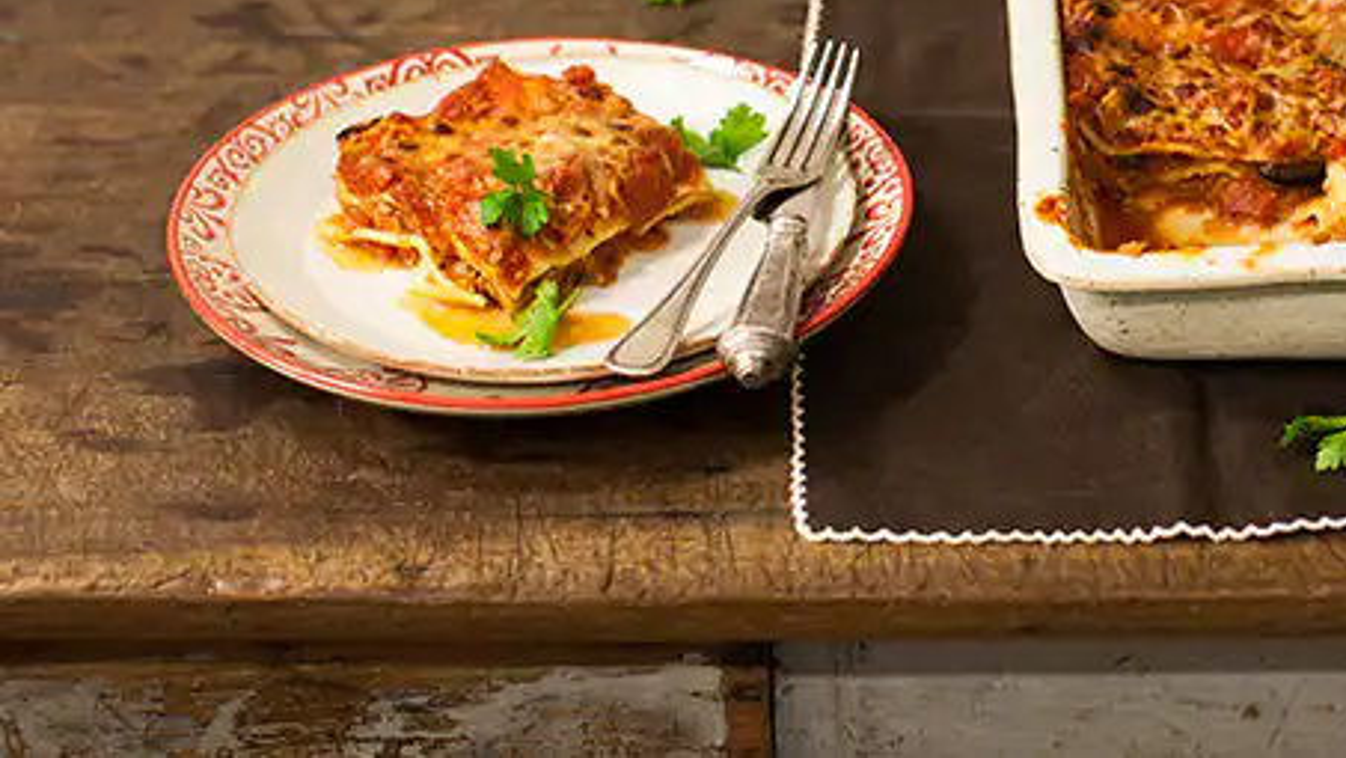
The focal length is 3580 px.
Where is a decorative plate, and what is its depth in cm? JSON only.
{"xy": [423, 367], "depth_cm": 123.3}
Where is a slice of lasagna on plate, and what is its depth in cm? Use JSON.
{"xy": [512, 188], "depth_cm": 127.7}
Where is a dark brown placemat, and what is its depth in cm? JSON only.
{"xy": [1204, 432], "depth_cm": 124.5}
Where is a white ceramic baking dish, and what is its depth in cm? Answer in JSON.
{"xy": [1326, 271], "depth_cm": 121.2}
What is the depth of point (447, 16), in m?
1.53
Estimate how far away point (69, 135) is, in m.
1.44
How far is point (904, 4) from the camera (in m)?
1.51
